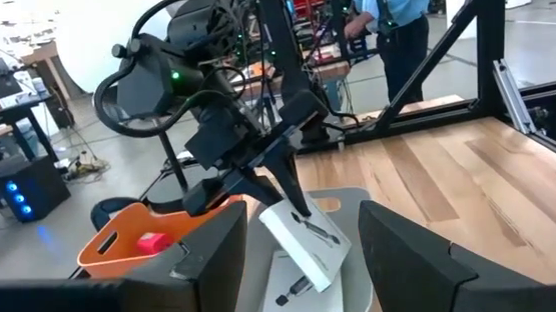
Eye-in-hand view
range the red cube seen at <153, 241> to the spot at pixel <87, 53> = 0.31 metres.
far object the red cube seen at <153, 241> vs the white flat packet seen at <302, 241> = The red cube.
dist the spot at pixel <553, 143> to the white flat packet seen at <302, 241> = 0.49 metres.
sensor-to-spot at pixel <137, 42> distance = 0.28 metres.
